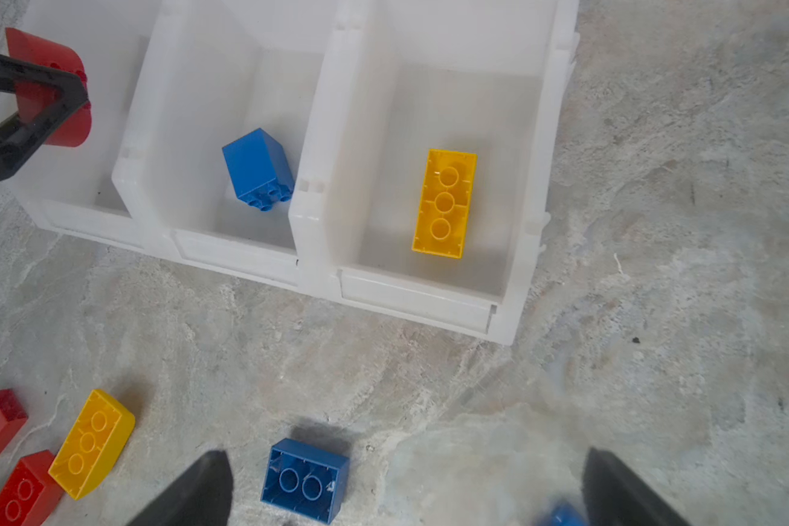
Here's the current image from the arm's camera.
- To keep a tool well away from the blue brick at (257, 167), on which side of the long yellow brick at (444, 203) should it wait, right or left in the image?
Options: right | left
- right
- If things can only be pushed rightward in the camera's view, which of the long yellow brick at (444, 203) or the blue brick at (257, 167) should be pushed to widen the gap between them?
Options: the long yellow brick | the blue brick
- the long yellow brick
